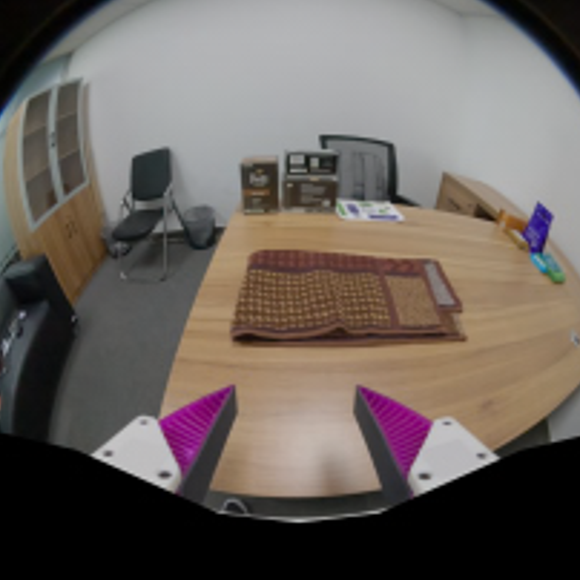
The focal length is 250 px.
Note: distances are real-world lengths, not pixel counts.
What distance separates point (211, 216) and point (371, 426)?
1852 millimetres

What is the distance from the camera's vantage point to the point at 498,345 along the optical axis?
0.318 meters

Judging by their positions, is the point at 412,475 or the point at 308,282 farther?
the point at 308,282

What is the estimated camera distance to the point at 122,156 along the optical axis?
1.449 metres

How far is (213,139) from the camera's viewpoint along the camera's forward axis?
1.487m

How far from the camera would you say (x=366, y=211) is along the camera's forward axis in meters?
0.675

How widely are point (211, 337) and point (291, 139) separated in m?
1.617

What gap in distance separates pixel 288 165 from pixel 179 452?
612 millimetres

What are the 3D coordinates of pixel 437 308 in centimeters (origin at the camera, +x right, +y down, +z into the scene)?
(25.2, 3.1, 37.6)

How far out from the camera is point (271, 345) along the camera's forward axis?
0.342 m

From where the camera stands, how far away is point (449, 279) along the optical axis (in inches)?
17.68

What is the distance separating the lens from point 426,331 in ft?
1.109

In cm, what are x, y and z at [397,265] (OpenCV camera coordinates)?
(20.6, -4.8, 45.0)

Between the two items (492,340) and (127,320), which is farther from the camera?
(127,320)

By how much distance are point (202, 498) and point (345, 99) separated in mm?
1901

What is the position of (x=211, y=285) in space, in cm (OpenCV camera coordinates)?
(-14.3, -0.8, 43.9)

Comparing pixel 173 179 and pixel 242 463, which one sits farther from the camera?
pixel 173 179

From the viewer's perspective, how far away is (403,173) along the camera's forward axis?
65.22 inches

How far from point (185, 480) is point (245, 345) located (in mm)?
280

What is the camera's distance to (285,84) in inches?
48.80

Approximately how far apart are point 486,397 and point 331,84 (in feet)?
5.975

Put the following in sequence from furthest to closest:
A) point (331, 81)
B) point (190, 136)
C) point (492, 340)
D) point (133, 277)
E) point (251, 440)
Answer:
point (133, 277) → point (190, 136) → point (331, 81) → point (492, 340) → point (251, 440)

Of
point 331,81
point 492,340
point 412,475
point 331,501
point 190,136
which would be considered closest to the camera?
point 412,475
